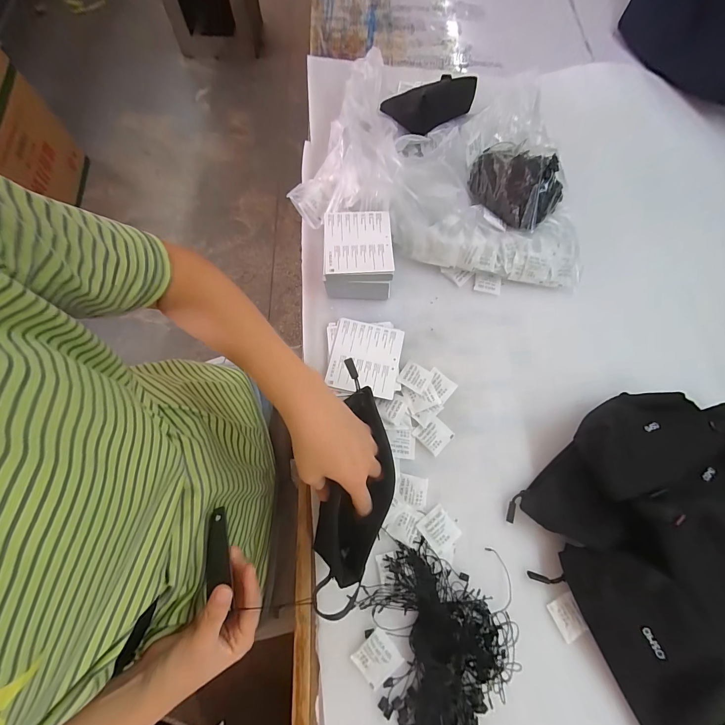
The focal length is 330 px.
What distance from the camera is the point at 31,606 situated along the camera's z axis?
185 millimetres

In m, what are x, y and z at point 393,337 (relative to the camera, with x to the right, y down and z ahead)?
(0.043, -0.035, 0.455)

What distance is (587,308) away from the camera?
1.617 feet

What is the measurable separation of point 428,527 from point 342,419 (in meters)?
0.188

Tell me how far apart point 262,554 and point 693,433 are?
0.536m

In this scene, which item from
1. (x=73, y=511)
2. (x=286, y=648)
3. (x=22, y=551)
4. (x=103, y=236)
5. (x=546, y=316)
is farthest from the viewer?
(x=286, y=648)

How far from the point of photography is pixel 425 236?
1.590 ft

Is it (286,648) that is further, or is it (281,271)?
(281,271)

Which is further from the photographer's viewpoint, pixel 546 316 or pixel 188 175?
pixel 188 175

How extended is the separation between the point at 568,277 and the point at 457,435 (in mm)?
302

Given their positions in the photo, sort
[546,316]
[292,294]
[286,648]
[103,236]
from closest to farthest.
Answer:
[103,236] < [546,316] < [286,648] < [292,294]

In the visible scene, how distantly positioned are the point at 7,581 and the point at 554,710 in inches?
18.75

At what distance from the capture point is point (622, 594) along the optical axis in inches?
13.55

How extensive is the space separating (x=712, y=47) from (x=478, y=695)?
3.721 ft

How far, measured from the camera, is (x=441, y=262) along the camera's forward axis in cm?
48.8

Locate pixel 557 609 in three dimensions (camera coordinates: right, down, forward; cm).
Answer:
(21.6, 27.3, 36.4)

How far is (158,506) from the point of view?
0.879ft

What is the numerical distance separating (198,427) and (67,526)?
159mm

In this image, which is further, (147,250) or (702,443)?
(702,443)

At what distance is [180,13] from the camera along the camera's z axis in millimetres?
1750

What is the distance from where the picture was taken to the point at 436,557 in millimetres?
371

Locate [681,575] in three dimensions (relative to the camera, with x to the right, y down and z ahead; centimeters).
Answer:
(31.6, 21.0, 32.5)

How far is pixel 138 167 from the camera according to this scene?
1705 mm
